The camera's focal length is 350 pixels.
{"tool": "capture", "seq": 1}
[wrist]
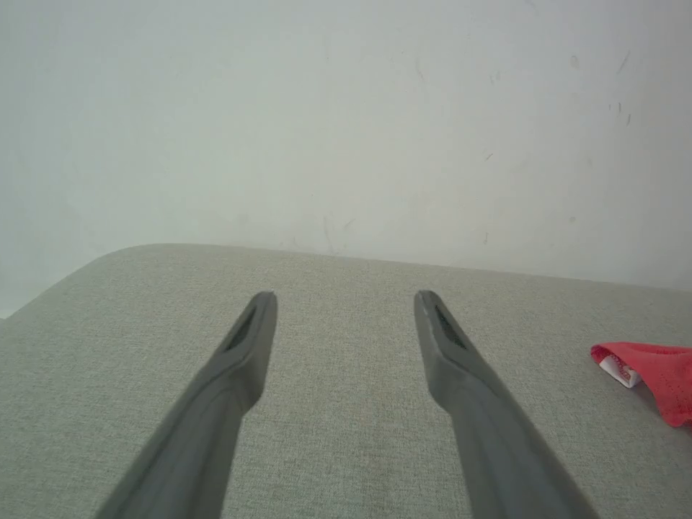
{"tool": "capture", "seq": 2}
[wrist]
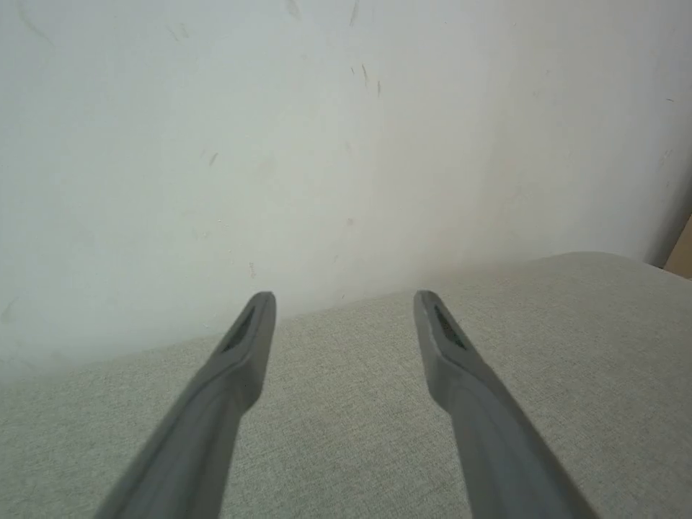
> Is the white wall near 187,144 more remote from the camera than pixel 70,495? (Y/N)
Y.
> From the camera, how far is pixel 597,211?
67.9 cm.
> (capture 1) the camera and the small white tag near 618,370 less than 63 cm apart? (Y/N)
Y.
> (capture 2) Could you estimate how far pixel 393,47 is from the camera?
38.3 cm.
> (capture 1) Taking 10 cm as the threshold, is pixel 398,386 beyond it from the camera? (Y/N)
Y.
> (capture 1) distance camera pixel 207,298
36.0 cm.
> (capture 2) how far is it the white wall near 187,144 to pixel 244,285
16.6 cm.
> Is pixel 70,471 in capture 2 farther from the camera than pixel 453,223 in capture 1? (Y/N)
N.
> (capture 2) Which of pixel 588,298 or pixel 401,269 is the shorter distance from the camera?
Pixel 588,298.
